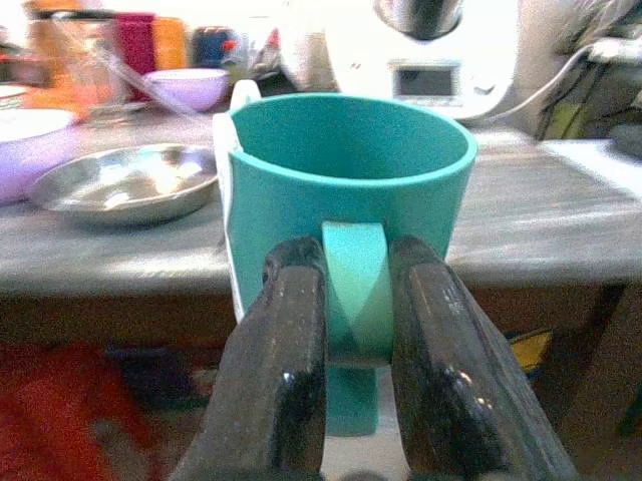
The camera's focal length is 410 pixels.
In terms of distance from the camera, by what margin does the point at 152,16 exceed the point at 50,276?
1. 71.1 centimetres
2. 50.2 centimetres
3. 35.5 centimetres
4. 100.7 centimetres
2
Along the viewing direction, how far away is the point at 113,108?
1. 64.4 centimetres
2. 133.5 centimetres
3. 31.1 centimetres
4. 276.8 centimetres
1
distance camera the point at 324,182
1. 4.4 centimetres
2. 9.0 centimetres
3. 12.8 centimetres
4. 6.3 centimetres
2
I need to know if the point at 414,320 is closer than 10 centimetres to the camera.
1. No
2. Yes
2
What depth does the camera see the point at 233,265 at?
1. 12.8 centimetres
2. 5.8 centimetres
1
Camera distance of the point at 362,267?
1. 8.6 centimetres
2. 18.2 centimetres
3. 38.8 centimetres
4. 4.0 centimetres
1
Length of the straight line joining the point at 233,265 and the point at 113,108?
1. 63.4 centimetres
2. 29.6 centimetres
1
